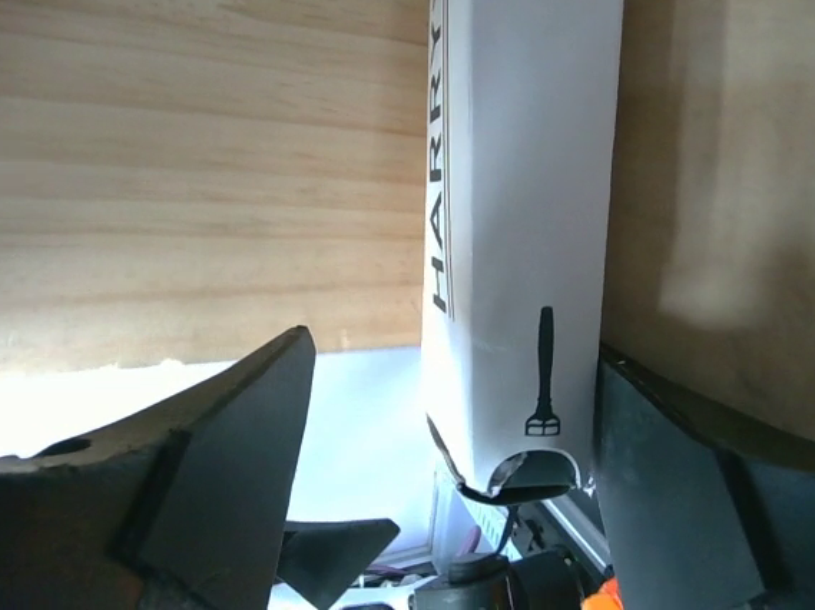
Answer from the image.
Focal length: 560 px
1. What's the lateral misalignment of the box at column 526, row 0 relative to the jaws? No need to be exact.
2 cm to the right
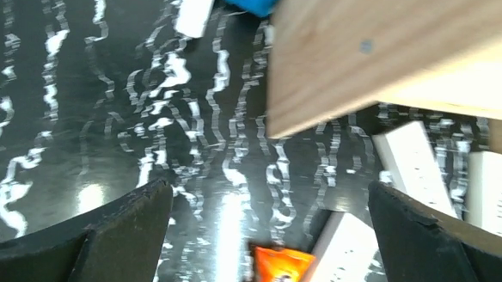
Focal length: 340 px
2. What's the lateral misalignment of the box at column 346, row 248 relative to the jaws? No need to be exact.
8 cm to the right
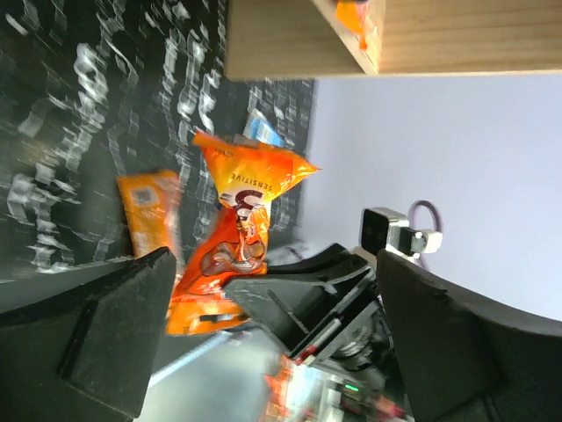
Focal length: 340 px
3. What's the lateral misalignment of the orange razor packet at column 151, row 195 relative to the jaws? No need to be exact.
14 cm to the left
